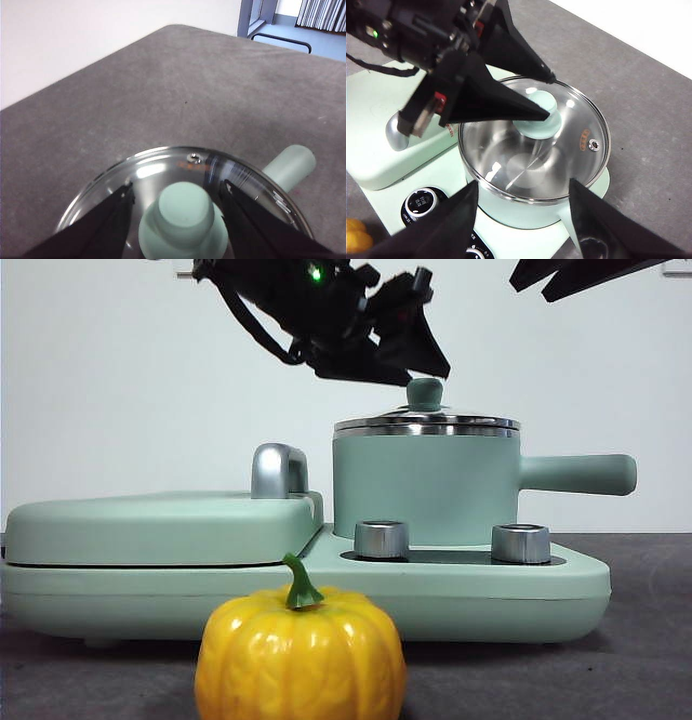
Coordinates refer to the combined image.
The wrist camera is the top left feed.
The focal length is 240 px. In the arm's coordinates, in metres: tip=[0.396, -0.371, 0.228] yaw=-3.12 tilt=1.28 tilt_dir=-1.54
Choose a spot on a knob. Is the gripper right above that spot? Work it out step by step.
Knob: pixel (183, 216)
Where the gripper would land: (179, 197)
Offset right in the picture: about 0.002 m
Offset up in the picture: about -0.010 m
Picture right, in the arm's axes = (cos(yaw), sin(yaw)) = (cos(-3.12), sin(-3.12)) = (-1.000, -0.022)
Picture up, in the arm's axes = (-sin(yaw), cos(yaw)) = (0.022, -1.000)
Move = offset right * picture right + offset up * picture up = 0.002 * (-1.000, -0.022) + (-0.010) * (0.022, -1.000) = (-0.002, 0.010) m
Target = tip + move = (0.396, -0.371) + (-0.002, 0.010) = (0.394, -0.361) m
Distance to move = sqrt((-0.002)^2 + 0.010^2) = 0.010 m
Lined up (within 0.02 m)? 0.010 < 0.02, so yes
